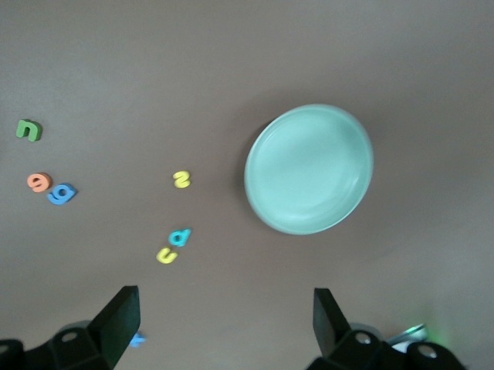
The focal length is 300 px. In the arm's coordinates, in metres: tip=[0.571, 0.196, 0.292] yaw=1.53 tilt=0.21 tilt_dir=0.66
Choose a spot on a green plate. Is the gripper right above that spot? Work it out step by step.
Green plate: at (309, 169)
Going straight down, the gripper lands at: (211, 172)
Error right in the image ~ 0.153 m
Error up in the image ~ -0.004 m
Image right, in the arm's axes = (cos(yaw), sin(yaw)) = (cos(1.53), sin(1.53)) = (0.041, 0.999)
Image up, in the arm's axes = (-sin(yaw), cos(yaw)) = (-0.999, 0.041)
Move = error right * image right + error up * image up = 0.153 * (0.041, 0.999) + (-0.004) * (-0.999, 0.041) = (0.010, 0.153) m
Goal = tip + move = (0.571, 0.196) + (0.010, 0.153) = (0.581, 0.349) m
Distance to move = sqrt(0.010**2 + 0.153**2) = 0.153 m
Lined up (within 0.02 m)? 0.153 >= 0.02, so no
